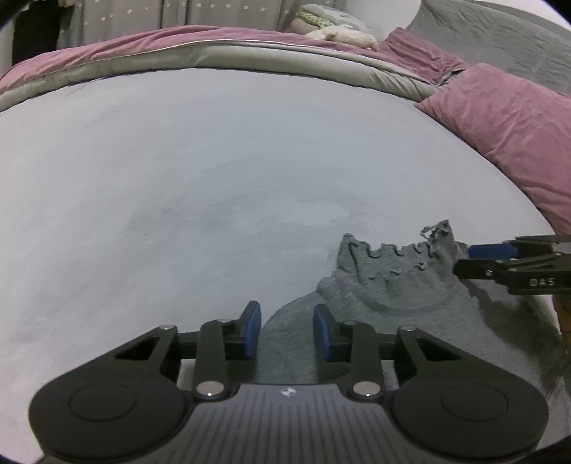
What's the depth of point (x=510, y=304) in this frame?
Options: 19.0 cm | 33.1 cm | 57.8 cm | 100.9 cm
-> 19.0 cm
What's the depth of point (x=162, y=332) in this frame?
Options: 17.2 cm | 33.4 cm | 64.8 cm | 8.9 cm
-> 8.9 cm
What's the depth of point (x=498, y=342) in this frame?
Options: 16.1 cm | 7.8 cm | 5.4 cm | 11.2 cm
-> 16.1 cm
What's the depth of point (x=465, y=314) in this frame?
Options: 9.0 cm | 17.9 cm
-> 17.9 cm
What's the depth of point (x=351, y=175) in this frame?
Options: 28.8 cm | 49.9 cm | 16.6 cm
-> 28.8 cm
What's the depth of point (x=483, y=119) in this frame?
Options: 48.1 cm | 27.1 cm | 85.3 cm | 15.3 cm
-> 48.1 cm
